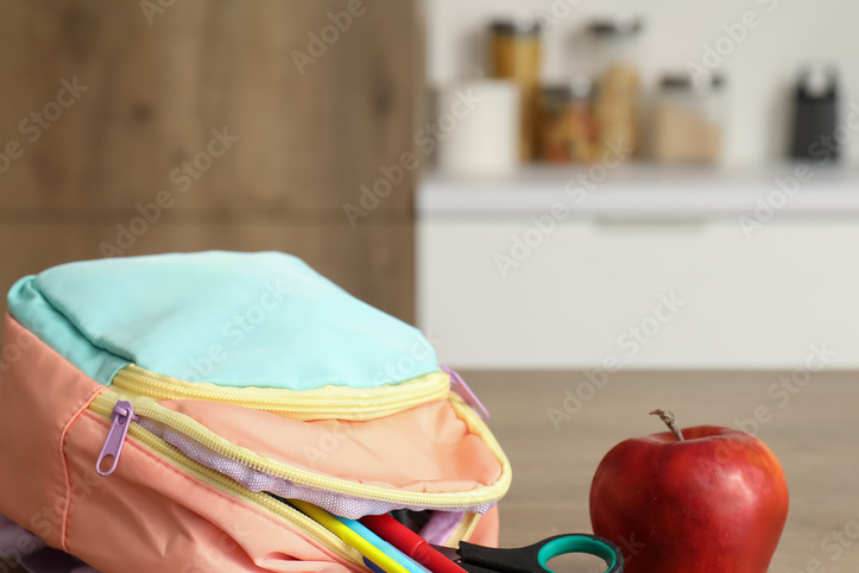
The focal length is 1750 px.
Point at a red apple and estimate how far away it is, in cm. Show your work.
Position in the image: (690, 512)
Opposite edges: (593, 479), (776, 543)
Size in pixels = √((776 - 593)² + (543 - 479)²) = 194 px
Actual size ≈ 7.8 cm
Depth = focal length · actual size / size in pixels = 1750 · 7.8 / 194 = 70.4 cm
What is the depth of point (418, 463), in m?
0.70
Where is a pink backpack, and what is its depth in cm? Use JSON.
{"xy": [225, 445], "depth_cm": 65.1}
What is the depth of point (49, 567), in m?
0.74
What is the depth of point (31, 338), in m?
0.72
